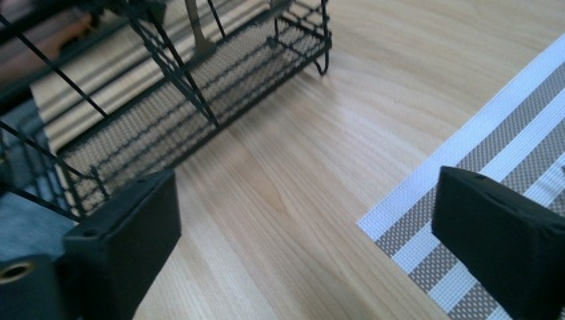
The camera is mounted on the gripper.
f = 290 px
In this photo, of the surface at (400,267) and the surface at (65,18), the one closer to the camera is the surface at (400,267).
The range from the camera to the surface at (361,275) is 15.2 centimeters.
The surface at (383,119) has a depth from the camera of 20.0 centimeters.
The distance of the surface at (341,123) from the surface at (361,275) is about 10.2 centimeters.
